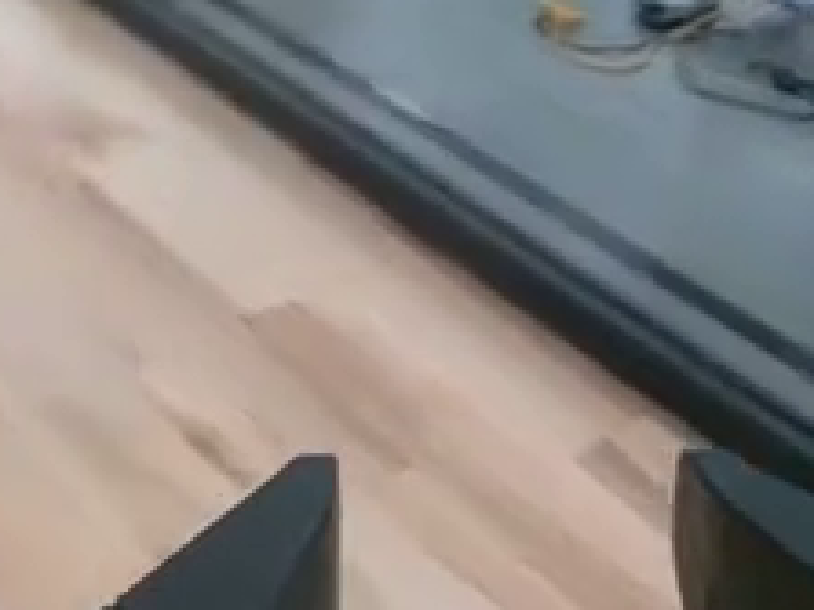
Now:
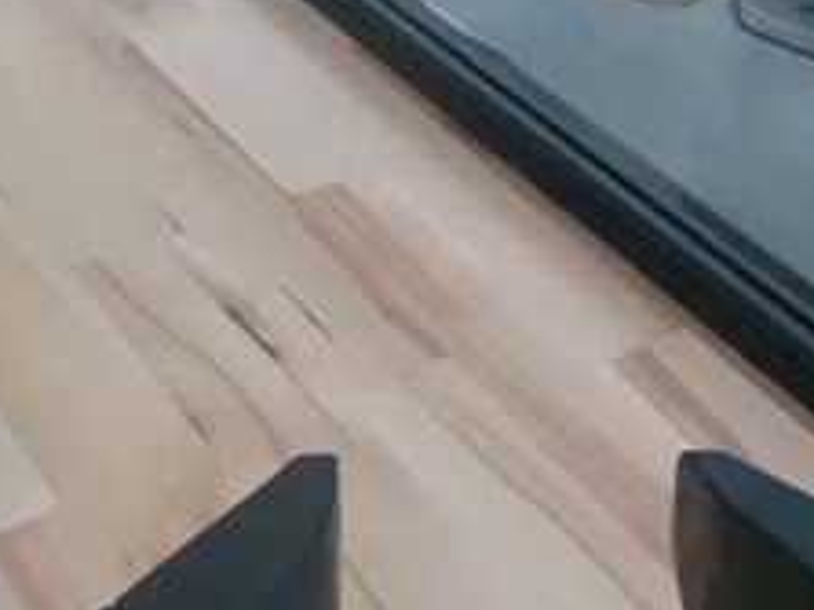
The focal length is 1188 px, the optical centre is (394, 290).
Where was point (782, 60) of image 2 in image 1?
[735, 117]
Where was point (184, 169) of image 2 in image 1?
[141, 300]
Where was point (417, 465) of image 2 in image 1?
[388, 580]
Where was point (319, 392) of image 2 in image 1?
hidden
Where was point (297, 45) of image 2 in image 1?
[246, 165]
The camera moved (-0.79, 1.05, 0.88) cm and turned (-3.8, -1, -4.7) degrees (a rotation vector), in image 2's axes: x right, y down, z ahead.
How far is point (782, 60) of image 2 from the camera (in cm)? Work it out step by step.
In image 1: (735, 117)
Lens distortion: small
With the camera's turn undone = (735, 117) rotated by (3.8, 1, 4.7) degrees = (778, 65)
Disparity in y = 65 - 60 = 5 px, too small to triangulate
Depth by eye: about 279.0 cm
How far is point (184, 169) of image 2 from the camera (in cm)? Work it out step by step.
In image 1: (141, 300)
Lens distortion: small
With the camera's turn undone = (141, 300) rotated by (3.8, 1, 4.7) degrees = (165, 201)
Disparity in y = 201 - 169 = 32 px
Pixels from centre = 201 - 290 = -89 px
Depth = (focal length * move down - pixels from centre * move ahead) / disparity = (1188 * 1.05 - (-89) * 0.88) / 32 = (1247.4 - (-78.32)) / 32 = 1325.72 / 32 = 41.4 cm
